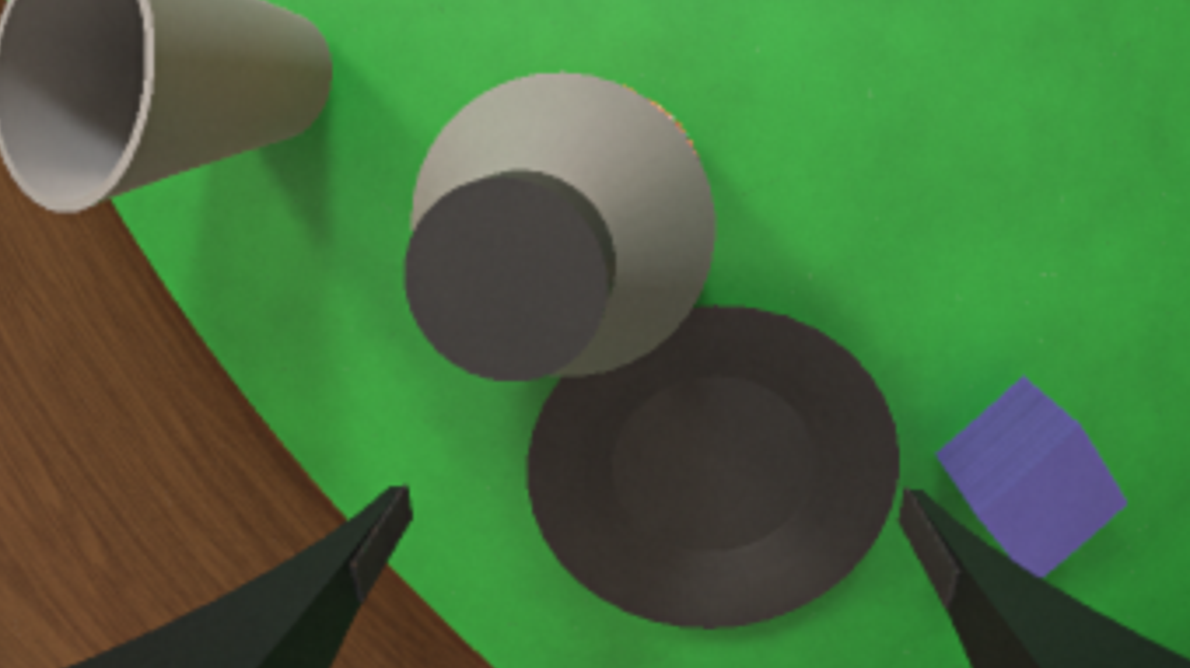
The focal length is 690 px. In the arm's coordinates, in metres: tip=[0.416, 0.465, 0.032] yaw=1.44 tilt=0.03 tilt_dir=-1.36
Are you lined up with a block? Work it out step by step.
Block: pixel (1034, 477)
Spot straight below the gripper: (668, 314)
Gap right in the picture ~ 0.132 m
Gap up in the picture ~ -0.049 m
Picture right, in the arm's axes = (cos(yaw), sin(yaw)) = (cos(1.44), sin(1.44)) = (0.130, 0.991)
Picture up, in the arm's axes = (-sin(yaw), cos(yaw)) = (-0.991, 0.130)
Move = gap right * picture right + gap up * picture up = 0.132 * (0.130, 0.991) + (-0.049) * (-0.991, 0.130) = (0.066, 0.124) m
Goal = tip + move = (0.416, 0.465) + (0.066, 0.124) = (0.482, 0.589) m
Length of the move = sqrt(0.066**2 + 0.124**2) = 0.140 m
Lined up (within 0.02 m)? 0.140 >= 0.02, so no
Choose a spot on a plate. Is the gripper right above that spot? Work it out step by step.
Plate: pixel (715, 470)
Spot straight below the gripper: (668, 314)
Gap right in the picture ~ 0.019 m
Gap up in the picture ~ -0.067 m
Picture right, in the arm's axes = (cos(yaw), sin(yaw)) = (cos(1.44), sin(1.44)) = (0.130, 0.991)
Picture up, in the arm's axes = (-sin(yaw), cos(yaw)) = (-0.991, 0.130)
Move = gap right * picture right + gap up * picture up = 0.019 * (0.130, 0.991) + (-0.067) * (-0.991, 0.130) = (0.069, 0.010) m
Goal = tip + move = (0.416, 0.465) + (0.069, 0.010) = (0.485, 0.475) m
Length of the move = sqrt(0.069**2 + 0.010**2) = 0.070 m
Lined up (within 0.02 m)? 0.070 >= 0.02, so no
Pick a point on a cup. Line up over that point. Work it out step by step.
Cup: pixel (96, 68)
Spot straight below the gripper: (668, 314)
Gap right in the picture ~ -0.183 m
Gap up in the picture ~ 0.097 m
Picture right, in the arm's axes = (cos(yaw), sin(yaw)) = (cos(1.44), sin(1.44)) = (0.130, 0.991)
Picture up, in the arm's axes = (-sin(yaw), cos(yaw)) = (-0.991, 0.130)
Move = gap right * picture right + gap up * picture up = -0.183 * (0.130, 0.991) + 0.097 * (-0.991, 0.130) = (-0.120, -0.169) m
Goal = tip + move = (0.416, 0.465) + (-0.120, -0.169) = (0.296, 0.296) m
Length of the move = sqrt((-0.120)**2 + (-0.169)**2) = 0.207 m
Already lined up (within 0.02 m)? 0.207 >= 0.02, so no
